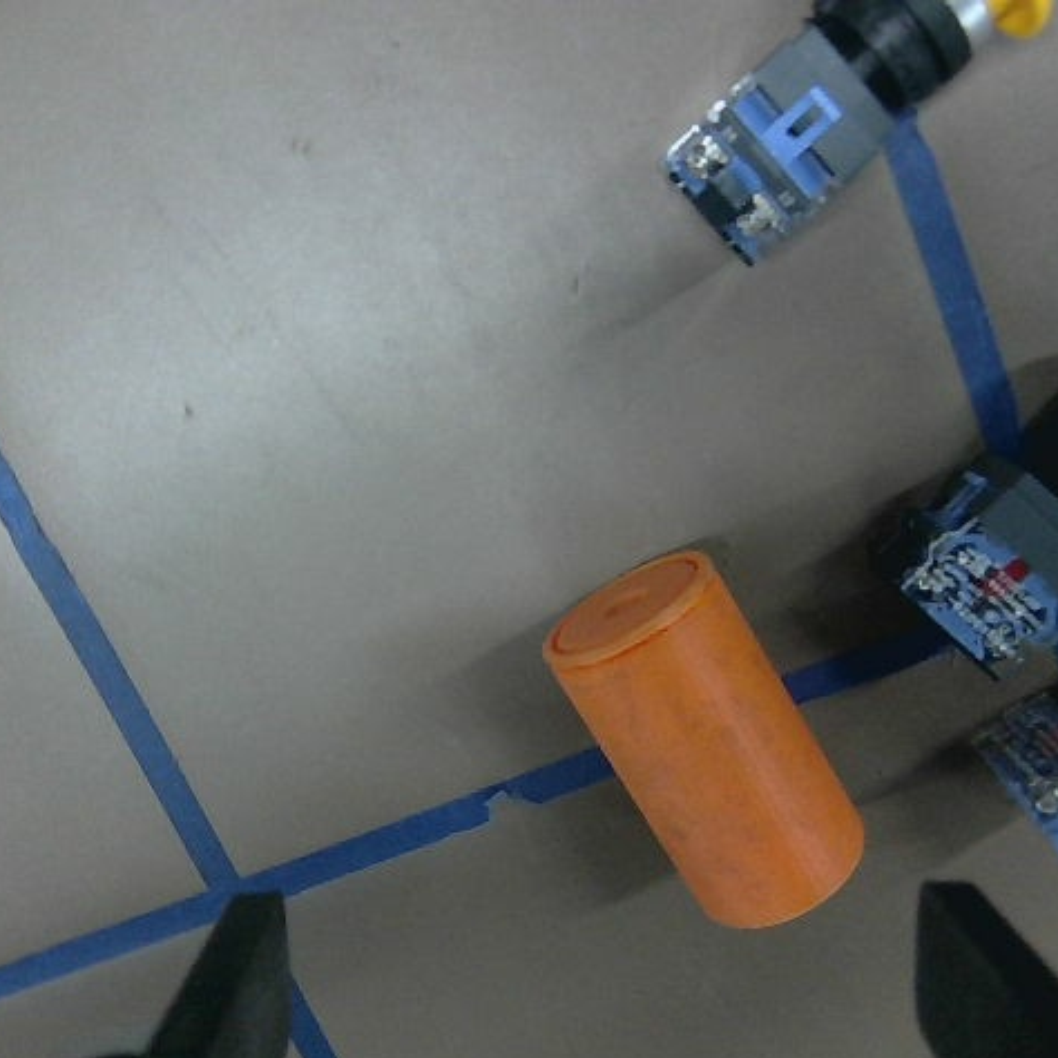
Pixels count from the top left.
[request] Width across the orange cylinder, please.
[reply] About 4.3 cm.
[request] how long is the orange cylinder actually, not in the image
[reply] About 8.8 cm.
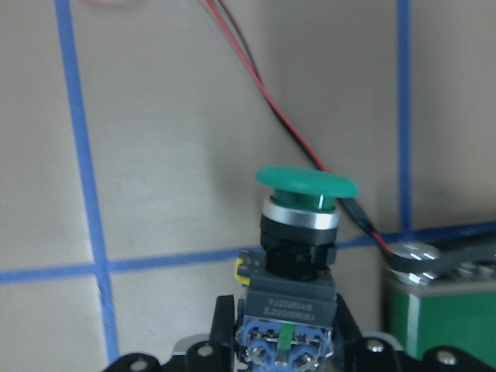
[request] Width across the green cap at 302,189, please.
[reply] About 1.6 cm.
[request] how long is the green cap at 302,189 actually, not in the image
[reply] About 3.6 cm.
